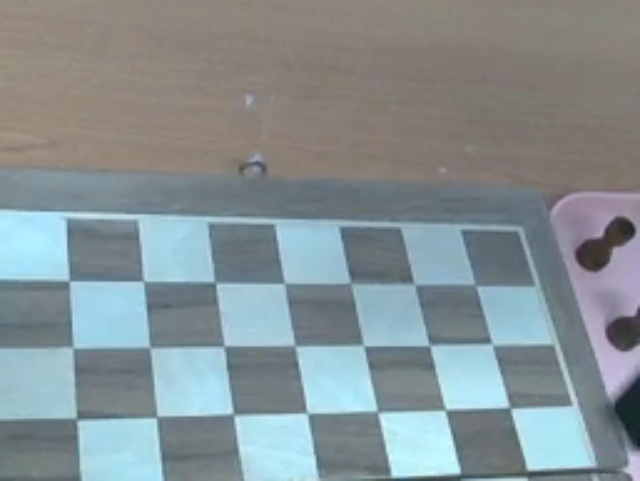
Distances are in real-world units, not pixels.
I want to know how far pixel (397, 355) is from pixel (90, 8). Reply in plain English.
Estimated: 23.9 centimetres.
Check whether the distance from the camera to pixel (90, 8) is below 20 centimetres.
No.
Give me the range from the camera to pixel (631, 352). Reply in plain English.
Looks like 49.0 centimetres.
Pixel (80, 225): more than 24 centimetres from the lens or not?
Yes.
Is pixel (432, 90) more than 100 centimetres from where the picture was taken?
No.
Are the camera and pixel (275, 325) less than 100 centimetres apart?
Yes.
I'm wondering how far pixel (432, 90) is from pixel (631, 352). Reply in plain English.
17.2 centimetres or so.
